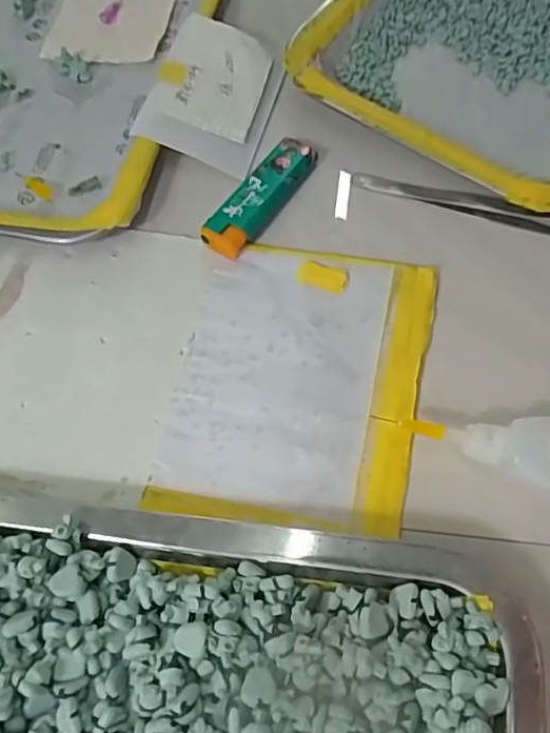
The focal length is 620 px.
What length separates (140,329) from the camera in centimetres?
30.1

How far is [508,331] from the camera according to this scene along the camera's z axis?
29.4 centimetres

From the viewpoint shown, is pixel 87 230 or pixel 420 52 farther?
pixel 420 52

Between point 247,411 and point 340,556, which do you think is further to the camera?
point 247,411

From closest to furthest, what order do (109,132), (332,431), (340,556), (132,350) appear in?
(340,556) < (332,431) < (132,350) < (109,132)

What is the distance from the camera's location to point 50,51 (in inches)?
15.57

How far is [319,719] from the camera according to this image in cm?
19.9

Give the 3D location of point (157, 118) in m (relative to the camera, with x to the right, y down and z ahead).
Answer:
(-0.062, -0.130, 0.337)

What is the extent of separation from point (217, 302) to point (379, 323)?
0.256 ft

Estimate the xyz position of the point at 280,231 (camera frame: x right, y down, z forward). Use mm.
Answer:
(3, -68, 319)

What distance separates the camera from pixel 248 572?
9.08 inches

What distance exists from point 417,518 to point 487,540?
1.14 inches

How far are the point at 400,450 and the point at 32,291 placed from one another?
19.6 cm

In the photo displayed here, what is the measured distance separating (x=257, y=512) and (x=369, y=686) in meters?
0.08

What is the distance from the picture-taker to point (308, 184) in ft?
1.09

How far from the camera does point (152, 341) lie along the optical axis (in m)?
0.30

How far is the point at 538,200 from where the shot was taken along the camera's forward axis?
0.30 meters

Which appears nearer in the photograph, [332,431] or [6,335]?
[332,431]

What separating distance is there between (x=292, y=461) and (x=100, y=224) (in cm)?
15.1

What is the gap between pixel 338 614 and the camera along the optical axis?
22.3 cm

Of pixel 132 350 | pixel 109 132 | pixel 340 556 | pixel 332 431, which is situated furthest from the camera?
pixel 109 132

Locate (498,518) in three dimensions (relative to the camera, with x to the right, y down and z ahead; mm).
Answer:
(91, 63, 249)

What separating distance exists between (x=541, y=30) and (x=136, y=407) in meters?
0.32
